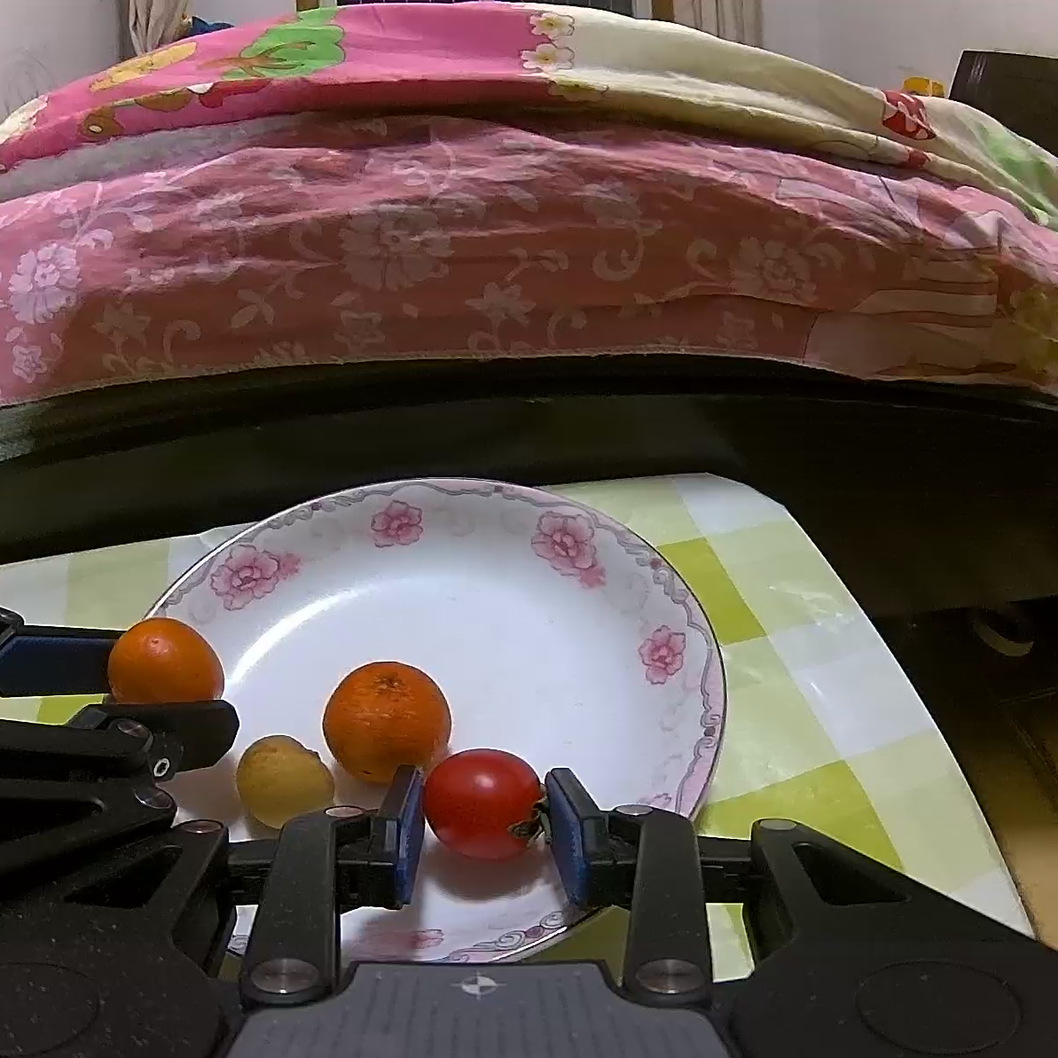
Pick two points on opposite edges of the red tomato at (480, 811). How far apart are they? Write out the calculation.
Actual size ~ 2.5 cm
Edge pixels: (473, 858), (490, 749)
Apparent size = sqrt((490 - 473)**2 + (858 - 749)**2) = 110 px
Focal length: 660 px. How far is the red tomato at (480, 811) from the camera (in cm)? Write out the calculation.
Depth = focal length * actual size / apparent size = 660 * 2.5 / 110 = 15.0 cm
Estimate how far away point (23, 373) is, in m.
0.240
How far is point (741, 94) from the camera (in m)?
0.233
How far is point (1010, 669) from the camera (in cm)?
55.0
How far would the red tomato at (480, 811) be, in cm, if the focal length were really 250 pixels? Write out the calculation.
Depth = focal length * actual size / apparent size = 250 * 2.5 / 110 = 5.7 cm
